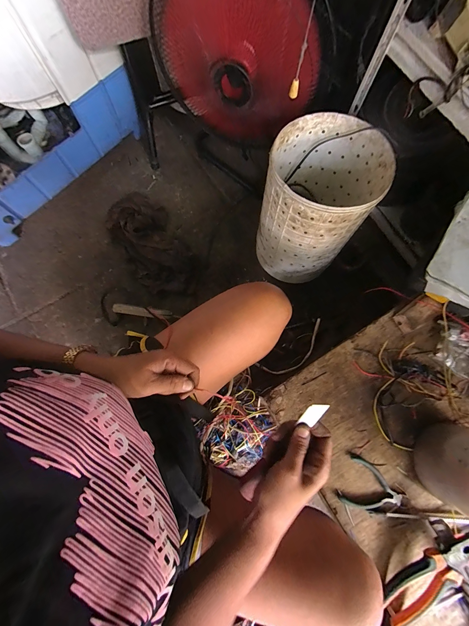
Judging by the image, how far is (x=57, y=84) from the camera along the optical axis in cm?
68.1

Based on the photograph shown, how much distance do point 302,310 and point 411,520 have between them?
54.3 cm

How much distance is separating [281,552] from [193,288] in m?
0.66

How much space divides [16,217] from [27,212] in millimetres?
34

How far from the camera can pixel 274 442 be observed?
1.026ft

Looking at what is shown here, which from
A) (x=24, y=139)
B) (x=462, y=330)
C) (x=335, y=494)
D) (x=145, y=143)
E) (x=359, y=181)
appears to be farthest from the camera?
(x=145, y=143)

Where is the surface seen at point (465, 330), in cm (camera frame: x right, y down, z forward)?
(43.8, 3.4, 47.9)

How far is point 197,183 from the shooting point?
3.106 feet

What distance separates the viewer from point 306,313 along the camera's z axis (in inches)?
32.52

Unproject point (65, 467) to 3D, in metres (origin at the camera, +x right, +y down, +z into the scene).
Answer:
(-0.128, 0.117, 0.192)

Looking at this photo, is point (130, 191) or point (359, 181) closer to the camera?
point (359, 181)

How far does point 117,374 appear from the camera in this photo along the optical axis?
0.979 feet

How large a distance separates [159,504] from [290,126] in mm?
695

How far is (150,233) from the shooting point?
0.86 metres

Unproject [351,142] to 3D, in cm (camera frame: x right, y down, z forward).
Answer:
(27.6, -40.3, 59.7)

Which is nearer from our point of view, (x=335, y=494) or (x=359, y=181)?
(x=335, y=494)

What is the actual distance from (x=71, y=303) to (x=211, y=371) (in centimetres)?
63.4

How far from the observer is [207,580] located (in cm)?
28.0

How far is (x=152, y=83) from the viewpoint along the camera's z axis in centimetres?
90.7

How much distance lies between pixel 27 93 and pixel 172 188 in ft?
1.42

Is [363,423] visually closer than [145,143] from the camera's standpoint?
Yes

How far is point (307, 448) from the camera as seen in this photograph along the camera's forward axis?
0.975 ft

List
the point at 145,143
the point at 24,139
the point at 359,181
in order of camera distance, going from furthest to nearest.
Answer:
1. the point at 145,143
2. the point at 24,139
3. the point at 359,181
